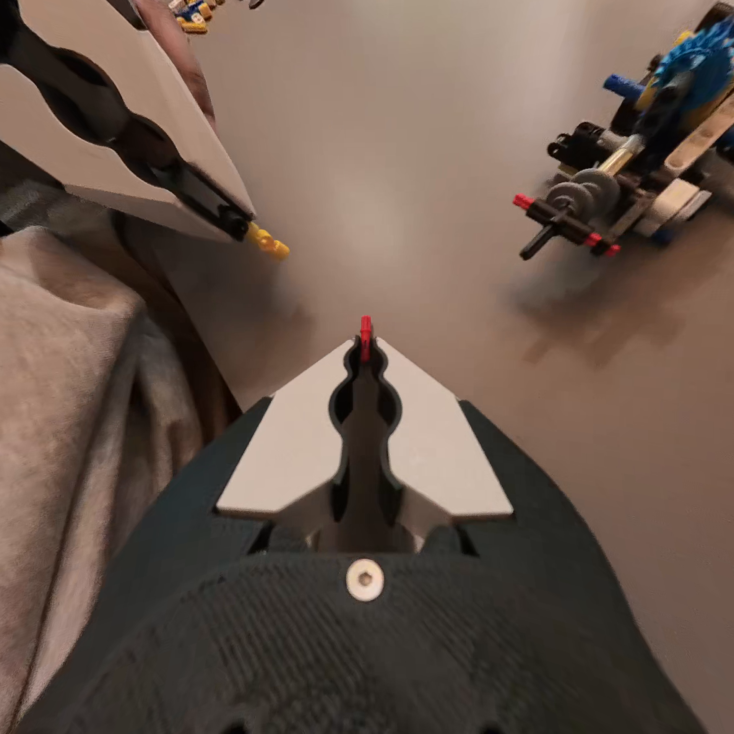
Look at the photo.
> Say the depth of the point at (162, 366). Answer in a sentence.
The range from the camera to the point at (162, 366) is 16.8 cm.
> Which has the larger depth value, the point at (287, 687) or the point at (685, 57)? Answer in a sentence.
Between the point at (287, 687) and the point at (685, 57), the more distant from the lens is the point at (685, 57).
> Now determine: the point at (544, 209) or the point at (327, 470), which is farther from the camera? Answer in a sentence.
Out of the point at (544, 209) and the point at (327, 470), the one further from the camera is the point at (544, 209).
> Work out how far the point at (470, 17) is from the camera's viewpoint. Answer in a sentence.
The point at (470, 17) appears at a camera distance of 20.7 cm.
> Estimate the camera's range to the point at (554, 387). Answer in a sentence.
The photo places the point at (554, 387) at a depth of 13.6 cm.
> I need the actual distance from the point at (327, 470) to the point at (685, 57), not the on-screen one. Answer in a sentence.
Going straight from the point at (327, 470) to the point at (685, 57) covers 17.4 cm.
> Estimate how far the point at (544, 209) lies from the point at (162, 366) in the physical scene. Answer in a sentence.
Measured in 3D, the distance from the point at (162, 366) to the point at (544, 209) is 19.6 cm.
> Distance of the point at (287, 687) relative to the point at (470, 17)? Answer in a sentence.
A straight line from the point at (470, 17) to the point at (287, 687) would be 33.2 cm long.
